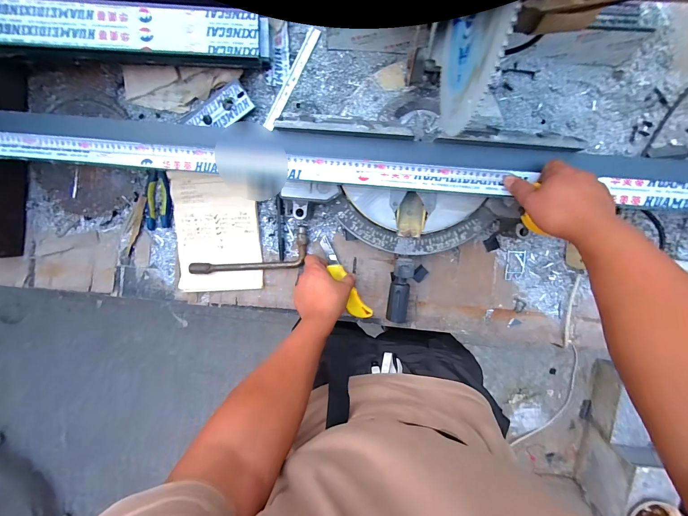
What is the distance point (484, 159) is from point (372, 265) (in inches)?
10.97

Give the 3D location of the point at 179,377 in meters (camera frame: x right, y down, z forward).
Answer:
(-0.779, 0.567, 1.461)

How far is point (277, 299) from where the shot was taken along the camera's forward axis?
661 mm

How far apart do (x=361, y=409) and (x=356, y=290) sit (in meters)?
0.26

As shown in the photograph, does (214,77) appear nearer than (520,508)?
No

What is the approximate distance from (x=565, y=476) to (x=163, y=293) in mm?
1821

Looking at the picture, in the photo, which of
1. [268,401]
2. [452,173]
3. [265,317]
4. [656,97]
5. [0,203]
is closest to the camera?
[268,401]

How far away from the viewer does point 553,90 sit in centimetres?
55.6

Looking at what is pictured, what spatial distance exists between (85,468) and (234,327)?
1073 millimetres

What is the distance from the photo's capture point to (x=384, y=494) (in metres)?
0.25

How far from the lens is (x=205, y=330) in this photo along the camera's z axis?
1.41 meters

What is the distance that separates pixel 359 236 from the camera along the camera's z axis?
0.58m

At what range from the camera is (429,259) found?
628 millimetres

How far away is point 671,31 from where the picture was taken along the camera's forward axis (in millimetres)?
543

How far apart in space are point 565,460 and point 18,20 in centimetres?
221.9

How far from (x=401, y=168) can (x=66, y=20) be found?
0.61 meters

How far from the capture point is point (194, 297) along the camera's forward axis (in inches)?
26.14

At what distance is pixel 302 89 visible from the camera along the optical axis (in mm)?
596

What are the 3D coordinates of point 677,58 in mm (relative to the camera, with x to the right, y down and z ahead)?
(593, -355, 548)

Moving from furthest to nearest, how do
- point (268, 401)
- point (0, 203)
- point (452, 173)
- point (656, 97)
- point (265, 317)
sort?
point (265, 317), point (0, 203), point (656, 97), point (452, 173), point (268, 401)

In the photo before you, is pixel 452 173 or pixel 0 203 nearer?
pixel 452 173

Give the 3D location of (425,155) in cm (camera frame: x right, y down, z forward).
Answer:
(13.2, -16.5, 49.7)

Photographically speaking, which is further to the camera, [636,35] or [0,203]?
[0,203]
